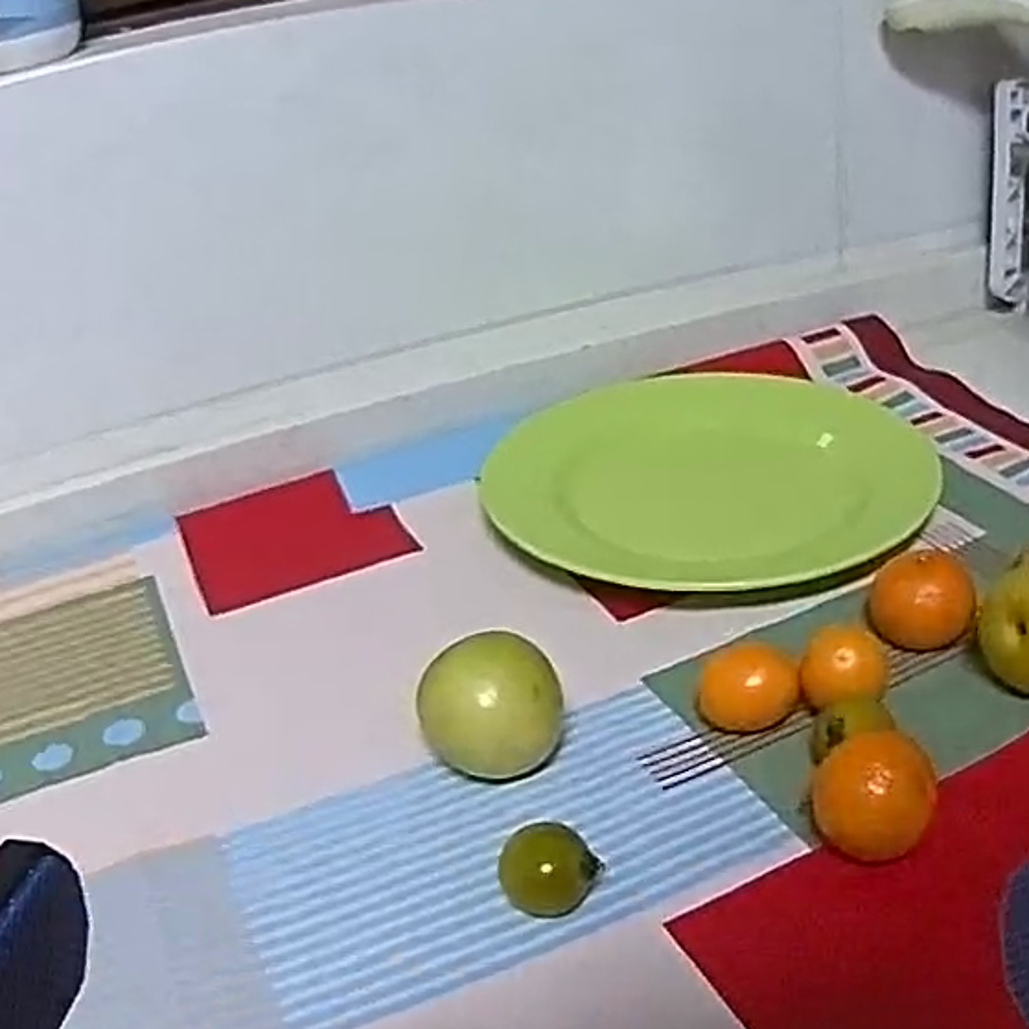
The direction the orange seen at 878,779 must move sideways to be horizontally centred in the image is left.
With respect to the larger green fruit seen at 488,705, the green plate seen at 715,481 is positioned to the right in the frame.
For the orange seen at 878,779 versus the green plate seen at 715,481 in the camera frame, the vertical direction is down.
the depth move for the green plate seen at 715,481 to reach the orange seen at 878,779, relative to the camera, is closer
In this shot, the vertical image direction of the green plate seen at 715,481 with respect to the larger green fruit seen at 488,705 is up.
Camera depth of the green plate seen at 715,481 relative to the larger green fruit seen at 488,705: farther.
